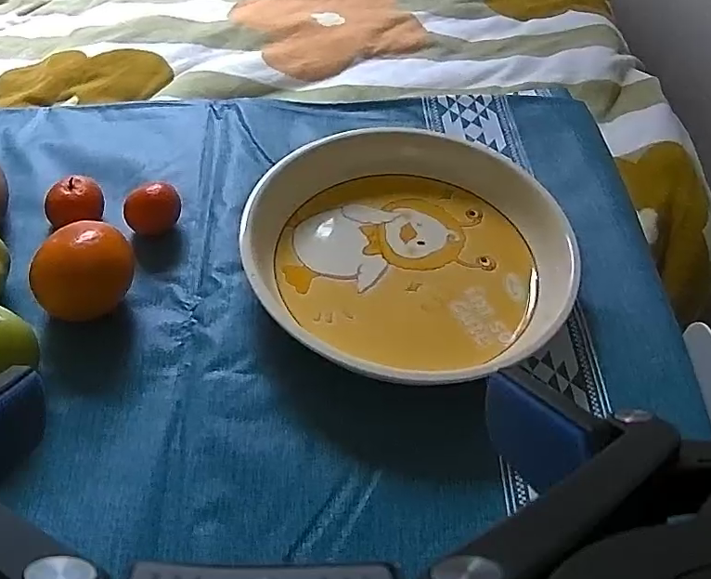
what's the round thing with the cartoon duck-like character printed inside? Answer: It's a shallow bowl with a pale rim and a yellow base.
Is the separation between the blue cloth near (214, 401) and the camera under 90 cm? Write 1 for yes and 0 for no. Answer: 1
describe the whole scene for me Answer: A table with a blue cover holds a shallow cartoon-print bowl on the right and several round fruits on the left, some orange and some green at the edge. Behind it is striped, flowered fabric that looks like bedding. Dark gripper jaws with blue pads show along the bottom of the view.
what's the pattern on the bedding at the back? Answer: Stripes with large flowers
